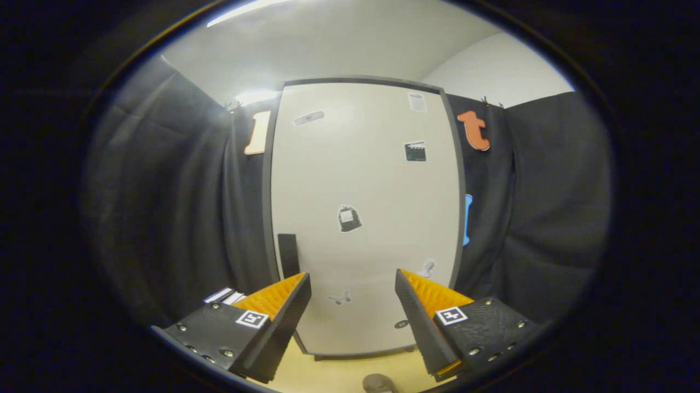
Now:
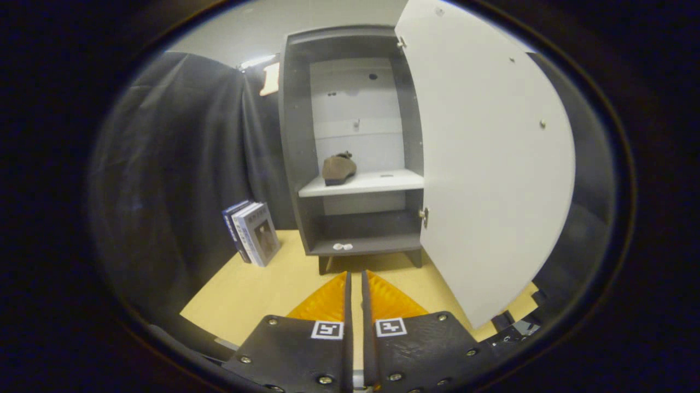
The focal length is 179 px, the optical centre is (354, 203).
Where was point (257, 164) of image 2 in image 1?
[237, 235]
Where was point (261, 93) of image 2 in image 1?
[246, 150]
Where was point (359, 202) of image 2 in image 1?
hidden
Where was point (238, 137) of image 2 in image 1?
[219, 200]
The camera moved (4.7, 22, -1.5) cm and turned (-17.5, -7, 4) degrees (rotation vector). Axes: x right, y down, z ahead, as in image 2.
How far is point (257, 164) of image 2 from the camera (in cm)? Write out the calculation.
Match in image 1: (237, 235)
Lens distortion: too large to triangulate
Estimated depth ≈ 84.6 cm
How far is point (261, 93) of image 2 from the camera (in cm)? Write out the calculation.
Match in image 1: (246, 150)
Lens distortion: too large to triangulate
Estimated depth ≈ 72.6 cm
